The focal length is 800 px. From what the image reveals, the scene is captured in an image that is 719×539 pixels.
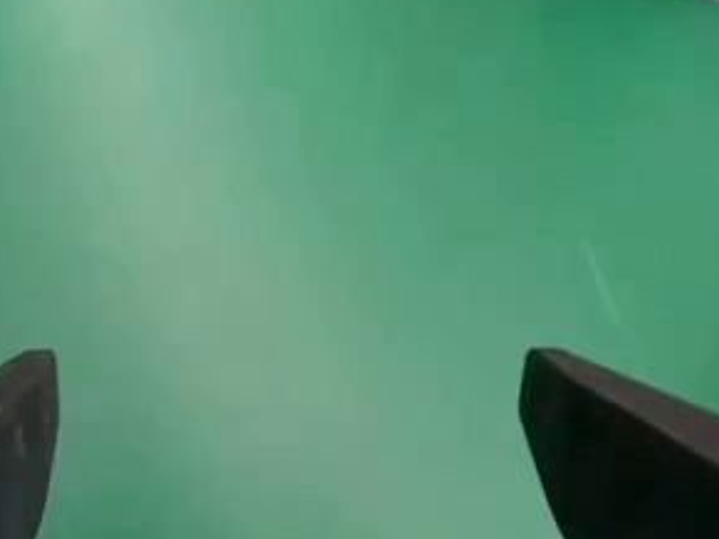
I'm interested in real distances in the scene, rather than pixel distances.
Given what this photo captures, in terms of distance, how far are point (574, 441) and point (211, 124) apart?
0.16m

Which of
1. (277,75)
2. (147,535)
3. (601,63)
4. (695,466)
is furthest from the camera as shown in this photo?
(601,63)

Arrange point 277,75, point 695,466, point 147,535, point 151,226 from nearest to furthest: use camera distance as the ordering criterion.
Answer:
point 695,466
point 147,535
point 151,226
point 277,75

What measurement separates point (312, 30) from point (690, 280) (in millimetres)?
132

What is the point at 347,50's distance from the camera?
0.819ft

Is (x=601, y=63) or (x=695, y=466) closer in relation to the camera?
(x=695, y=466)

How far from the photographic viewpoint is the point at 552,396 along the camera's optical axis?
0.346 ft

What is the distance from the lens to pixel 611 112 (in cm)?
26.1

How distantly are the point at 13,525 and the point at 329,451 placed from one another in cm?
13.2

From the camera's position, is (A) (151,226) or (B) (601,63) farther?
(B) (601,63)

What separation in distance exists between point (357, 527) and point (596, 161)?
129mm

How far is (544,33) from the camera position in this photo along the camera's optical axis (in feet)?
0.87

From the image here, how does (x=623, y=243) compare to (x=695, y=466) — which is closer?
(x=695, y=466)

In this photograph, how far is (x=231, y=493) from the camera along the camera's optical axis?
0.661ft

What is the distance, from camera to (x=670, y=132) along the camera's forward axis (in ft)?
0.86

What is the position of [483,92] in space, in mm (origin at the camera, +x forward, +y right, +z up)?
(254, 36, 54)

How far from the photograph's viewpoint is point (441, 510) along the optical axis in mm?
211

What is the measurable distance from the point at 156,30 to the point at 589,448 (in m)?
0.19

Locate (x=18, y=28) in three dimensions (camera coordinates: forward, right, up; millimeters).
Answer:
(230, -103, 73)

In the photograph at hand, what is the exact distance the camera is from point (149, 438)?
201mm

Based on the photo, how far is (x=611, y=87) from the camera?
0.26 meters

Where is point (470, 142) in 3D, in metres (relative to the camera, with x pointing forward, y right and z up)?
(0.248, 0.032, 0.038)

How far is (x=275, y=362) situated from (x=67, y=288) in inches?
2.34
